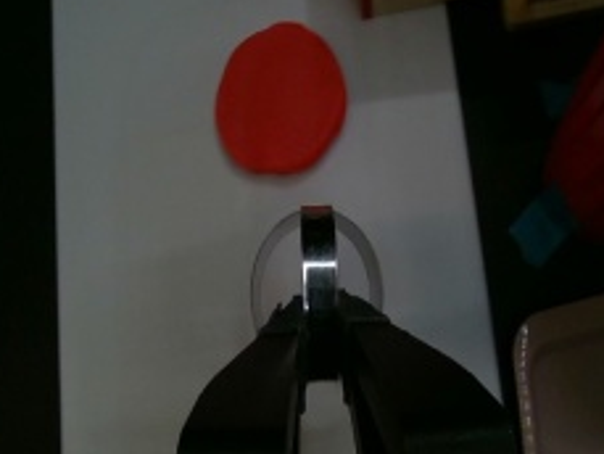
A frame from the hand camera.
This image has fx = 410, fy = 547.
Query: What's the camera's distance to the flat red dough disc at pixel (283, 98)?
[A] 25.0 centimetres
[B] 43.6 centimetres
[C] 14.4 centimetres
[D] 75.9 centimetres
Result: [A]
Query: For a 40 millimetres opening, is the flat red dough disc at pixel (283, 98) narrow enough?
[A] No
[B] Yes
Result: [A]
